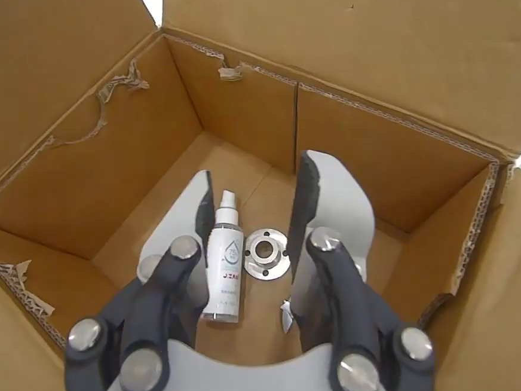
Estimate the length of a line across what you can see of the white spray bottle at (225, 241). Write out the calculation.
Real size ≈ 13.5 cm
Edges: (220, 322), (229, 190)
Size in the image = √((229 - 220)² + (322 - 190)²) = 132 px
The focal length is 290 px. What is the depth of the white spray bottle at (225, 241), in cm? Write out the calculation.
Depth = focal length · real size / size in the image = 290 · 13.5 / 132 = 29.7 cm
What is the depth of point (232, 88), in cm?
27.5
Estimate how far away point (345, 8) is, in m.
0.18
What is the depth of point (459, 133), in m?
0.18
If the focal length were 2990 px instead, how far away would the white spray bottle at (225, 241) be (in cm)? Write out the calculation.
Depth = focal length · real size / size in the image = 2990 · 13.5 / 132 = 305.8 cm
